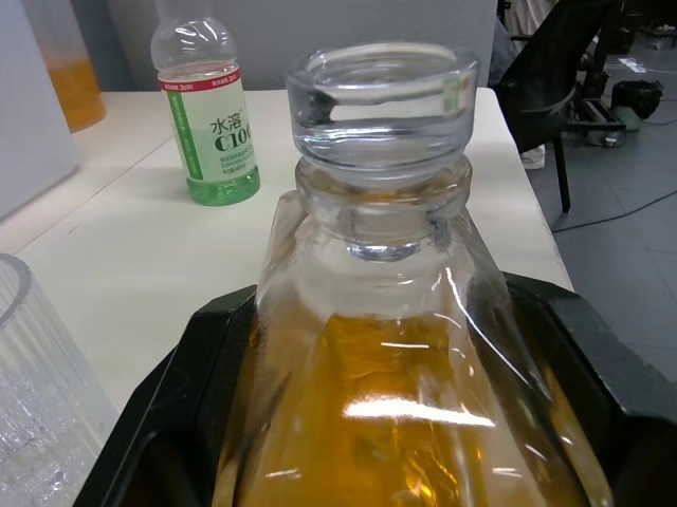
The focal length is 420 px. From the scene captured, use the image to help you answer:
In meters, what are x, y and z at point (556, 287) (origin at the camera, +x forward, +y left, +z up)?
(0.076, -0.040, -0.006)

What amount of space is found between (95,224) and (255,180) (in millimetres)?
139

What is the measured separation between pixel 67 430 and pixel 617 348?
16.0 centimetres

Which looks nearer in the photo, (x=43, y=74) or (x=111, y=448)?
(x=111, y=448)

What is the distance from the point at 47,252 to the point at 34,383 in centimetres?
23.9

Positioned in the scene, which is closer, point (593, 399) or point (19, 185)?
point (593, 399)

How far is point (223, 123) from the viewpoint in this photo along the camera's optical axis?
12.89 inches

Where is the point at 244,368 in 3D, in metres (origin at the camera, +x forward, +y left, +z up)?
(0.071, 0.016, -0.020)

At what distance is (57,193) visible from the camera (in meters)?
0.403

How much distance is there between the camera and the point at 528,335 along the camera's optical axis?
0.242 feet

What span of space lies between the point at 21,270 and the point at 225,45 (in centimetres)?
23.9

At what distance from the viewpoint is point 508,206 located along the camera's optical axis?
0.329m

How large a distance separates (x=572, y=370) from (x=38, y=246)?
0.381 m

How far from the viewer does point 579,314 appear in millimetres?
69

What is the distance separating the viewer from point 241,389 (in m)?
0.068

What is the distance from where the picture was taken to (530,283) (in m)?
0.079

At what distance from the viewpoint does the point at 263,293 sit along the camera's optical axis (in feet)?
0.284

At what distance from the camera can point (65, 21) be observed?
1.646 feet

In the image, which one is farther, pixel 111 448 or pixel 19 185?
pixel 19 185

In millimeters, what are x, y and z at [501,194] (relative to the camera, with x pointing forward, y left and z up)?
(346, -136, 48)
